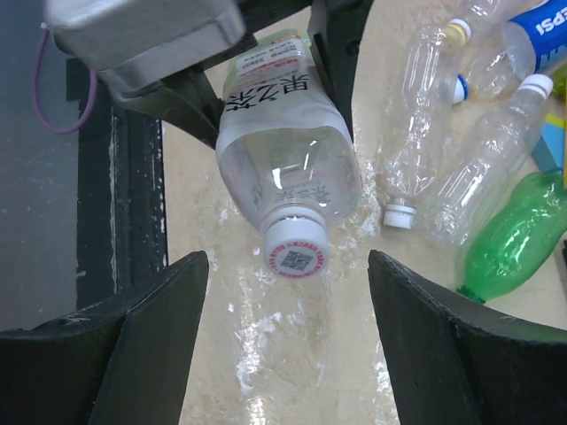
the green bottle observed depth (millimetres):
325
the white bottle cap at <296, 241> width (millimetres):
28
